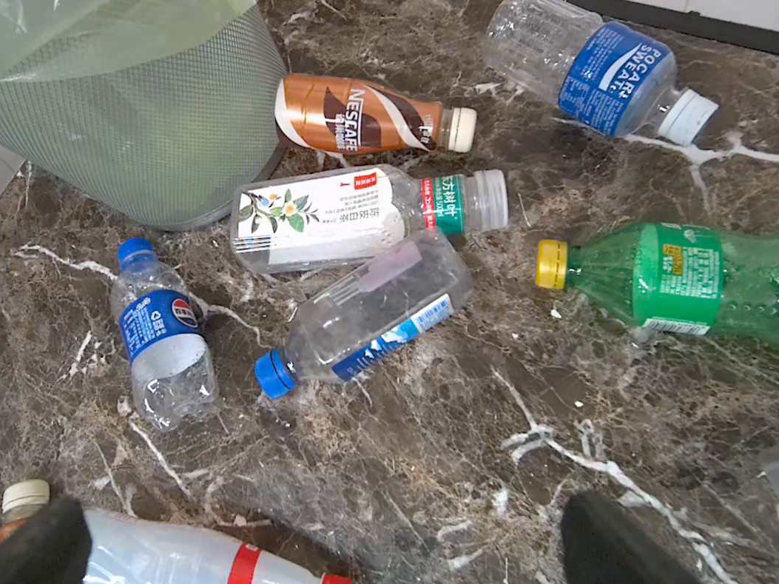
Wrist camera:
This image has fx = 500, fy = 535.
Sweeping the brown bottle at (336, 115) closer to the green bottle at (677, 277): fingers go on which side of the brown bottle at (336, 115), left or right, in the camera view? left
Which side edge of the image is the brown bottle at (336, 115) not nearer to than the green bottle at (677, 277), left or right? right
